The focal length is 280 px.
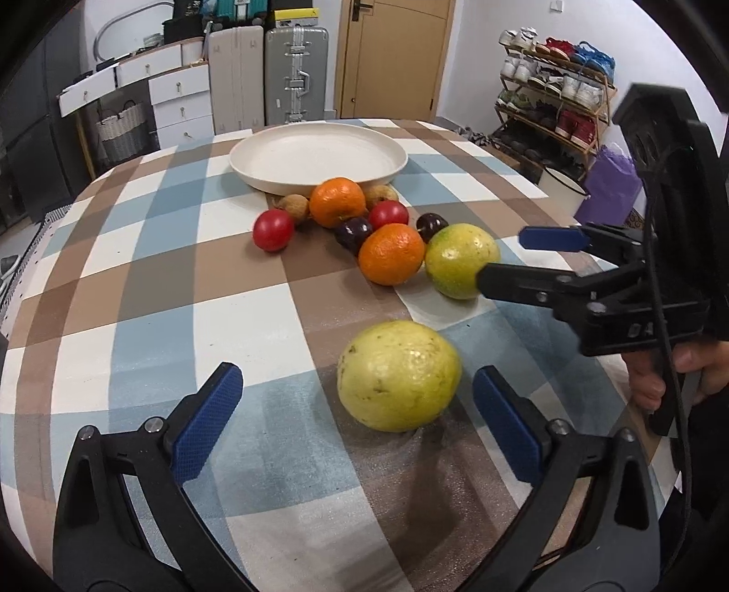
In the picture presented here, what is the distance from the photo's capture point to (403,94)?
74.82 inches

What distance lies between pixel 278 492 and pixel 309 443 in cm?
2.9

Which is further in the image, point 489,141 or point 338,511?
point 489,141

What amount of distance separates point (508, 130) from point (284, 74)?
136.8 centimetres

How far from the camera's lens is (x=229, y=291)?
170mm

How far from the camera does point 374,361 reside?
0.101m

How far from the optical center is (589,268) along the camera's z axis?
0.763ft

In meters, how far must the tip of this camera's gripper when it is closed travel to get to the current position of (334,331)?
0.032

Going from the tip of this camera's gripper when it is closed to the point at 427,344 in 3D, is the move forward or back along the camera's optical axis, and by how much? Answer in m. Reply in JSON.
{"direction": "back", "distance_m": 0.027}

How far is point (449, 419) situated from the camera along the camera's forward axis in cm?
12.7

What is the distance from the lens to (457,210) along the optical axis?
26.5 cm

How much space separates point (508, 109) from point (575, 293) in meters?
1.685

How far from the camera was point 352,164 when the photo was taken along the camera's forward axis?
1.001ft

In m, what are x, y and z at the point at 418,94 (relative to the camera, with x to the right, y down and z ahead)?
(0.529, -1.615, 1.933)

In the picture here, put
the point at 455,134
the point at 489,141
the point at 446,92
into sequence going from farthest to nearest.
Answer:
1. the point at 446,92
2. the point at 489,141
3. the point at 455,134

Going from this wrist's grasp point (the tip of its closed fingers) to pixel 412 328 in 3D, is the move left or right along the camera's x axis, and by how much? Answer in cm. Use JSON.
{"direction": "right", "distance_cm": 2.3}

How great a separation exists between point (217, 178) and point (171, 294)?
0.173m

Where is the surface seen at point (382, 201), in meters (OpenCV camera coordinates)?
(0.022, -0.069, 0.221)

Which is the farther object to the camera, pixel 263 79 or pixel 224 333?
pixel 263 79

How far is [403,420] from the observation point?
97 mm

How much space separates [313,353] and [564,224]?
1.141ft

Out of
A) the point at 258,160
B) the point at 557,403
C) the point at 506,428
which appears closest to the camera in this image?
the point at 506,428

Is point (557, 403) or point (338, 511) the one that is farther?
point (557, 403)

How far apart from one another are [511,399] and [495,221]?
23.2 cm

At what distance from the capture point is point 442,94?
1.965 metres

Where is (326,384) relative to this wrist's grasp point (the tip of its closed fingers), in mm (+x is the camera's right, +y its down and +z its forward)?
(-15, 16, 6)

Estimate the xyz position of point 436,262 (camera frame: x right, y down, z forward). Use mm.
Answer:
(47, -14, 159)
